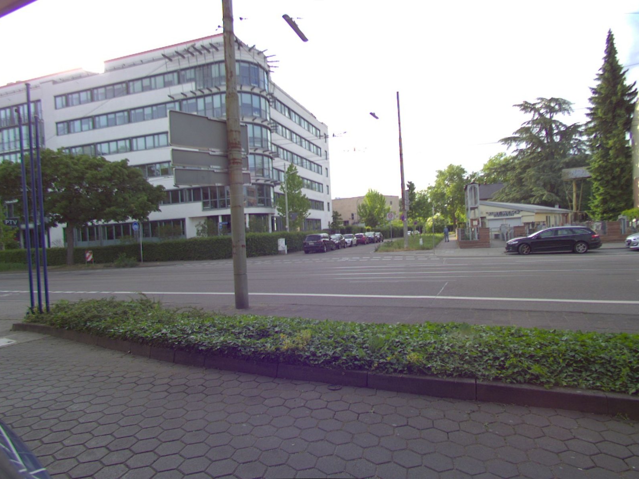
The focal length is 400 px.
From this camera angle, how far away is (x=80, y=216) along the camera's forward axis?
32.1 metres

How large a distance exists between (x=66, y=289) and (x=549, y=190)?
81474 mm

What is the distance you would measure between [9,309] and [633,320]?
1582 cm

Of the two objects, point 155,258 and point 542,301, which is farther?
point 155,258

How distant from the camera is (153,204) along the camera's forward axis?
3377 centimetres

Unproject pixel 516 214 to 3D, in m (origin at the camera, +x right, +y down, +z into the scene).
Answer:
(20.37, -2.49, 40.98)

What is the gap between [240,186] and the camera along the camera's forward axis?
9303mm

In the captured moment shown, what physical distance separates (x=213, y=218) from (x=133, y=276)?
20184 millimetres

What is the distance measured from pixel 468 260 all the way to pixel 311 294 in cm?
1206

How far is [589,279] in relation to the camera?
11.4 m

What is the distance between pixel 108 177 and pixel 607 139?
45.5 m

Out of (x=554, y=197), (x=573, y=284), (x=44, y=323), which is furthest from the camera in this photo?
(x=554, y=197)

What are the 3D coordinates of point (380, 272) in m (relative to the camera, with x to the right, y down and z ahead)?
(2.53, 1.34, 16.45)

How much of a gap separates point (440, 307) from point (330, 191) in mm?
66766

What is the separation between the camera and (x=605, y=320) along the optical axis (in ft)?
21.6

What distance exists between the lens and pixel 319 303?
404 inches

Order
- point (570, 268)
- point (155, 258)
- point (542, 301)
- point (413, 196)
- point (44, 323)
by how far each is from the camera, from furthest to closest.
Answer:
point (413, 196) > point (155, 258) > point (570, 268) > point (542, 301) > point (44, 323)

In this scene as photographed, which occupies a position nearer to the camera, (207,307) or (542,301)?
(542,301)

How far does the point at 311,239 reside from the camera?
1323 inches

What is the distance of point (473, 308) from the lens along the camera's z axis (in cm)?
824

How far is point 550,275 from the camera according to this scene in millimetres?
12647

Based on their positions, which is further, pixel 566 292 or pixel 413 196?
pixel 413 196

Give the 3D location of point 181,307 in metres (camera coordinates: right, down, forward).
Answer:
(-3.58, 1.72, 10.38)
